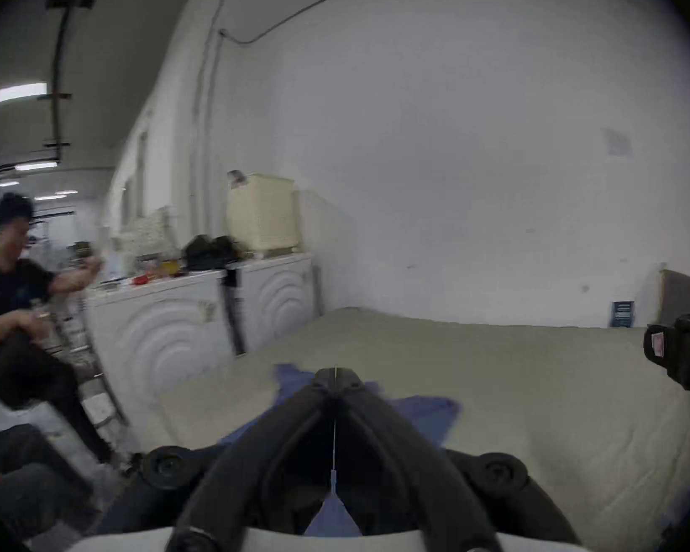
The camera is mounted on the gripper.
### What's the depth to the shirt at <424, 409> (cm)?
approximately 52.6 centimetres

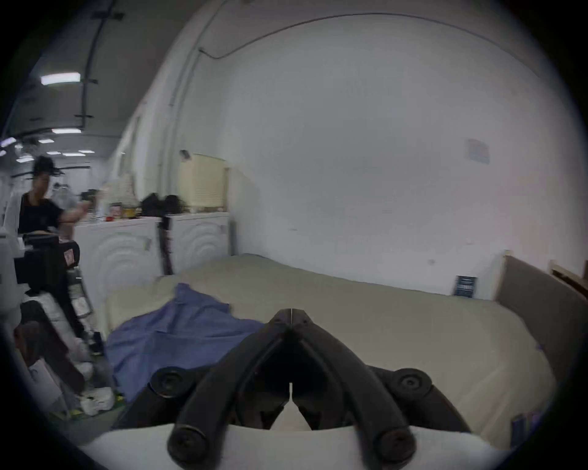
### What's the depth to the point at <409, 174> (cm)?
approximately 88.7 centimetres

